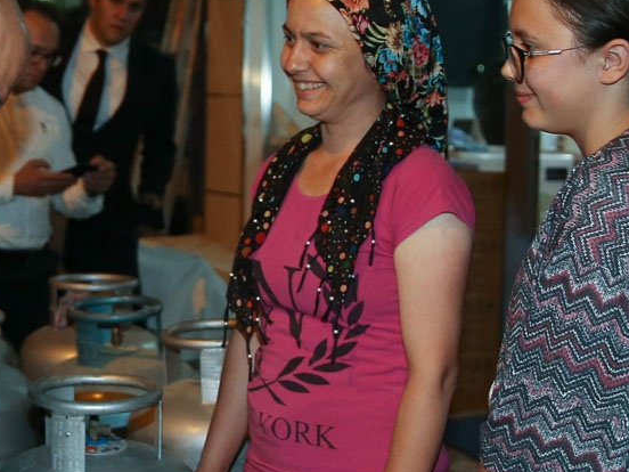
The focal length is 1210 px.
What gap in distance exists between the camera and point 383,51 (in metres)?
2.14

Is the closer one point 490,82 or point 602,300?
point 602,300

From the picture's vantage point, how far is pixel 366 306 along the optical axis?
2098 millimetres

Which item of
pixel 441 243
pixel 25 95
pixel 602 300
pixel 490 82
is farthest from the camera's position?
pixel 490 82

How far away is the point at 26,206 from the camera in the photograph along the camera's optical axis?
4490 millimetres

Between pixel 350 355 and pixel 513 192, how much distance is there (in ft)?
11.1

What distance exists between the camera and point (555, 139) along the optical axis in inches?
215

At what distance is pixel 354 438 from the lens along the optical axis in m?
2.11

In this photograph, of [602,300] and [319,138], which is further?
[319,138]

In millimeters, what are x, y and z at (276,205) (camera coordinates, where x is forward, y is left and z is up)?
(2297, 73, 57)

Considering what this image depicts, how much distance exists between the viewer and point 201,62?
632 cm

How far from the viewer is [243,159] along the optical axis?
6101 millimetres

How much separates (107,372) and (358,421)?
119cm

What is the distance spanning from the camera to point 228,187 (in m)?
6.19

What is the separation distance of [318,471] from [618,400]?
602mm

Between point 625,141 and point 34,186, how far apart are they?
9.62 ft

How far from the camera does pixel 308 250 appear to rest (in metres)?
2.14

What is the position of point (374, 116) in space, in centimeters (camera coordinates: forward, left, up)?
(222, -11, 22)

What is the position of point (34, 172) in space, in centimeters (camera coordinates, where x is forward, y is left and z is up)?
(436, 102, 23)

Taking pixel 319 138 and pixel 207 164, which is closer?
pixel 319 138

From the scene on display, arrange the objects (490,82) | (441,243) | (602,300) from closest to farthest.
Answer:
(602,300), (441,243), (490,82)

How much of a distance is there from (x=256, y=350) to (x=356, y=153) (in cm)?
43

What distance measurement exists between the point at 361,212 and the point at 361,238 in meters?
0.05
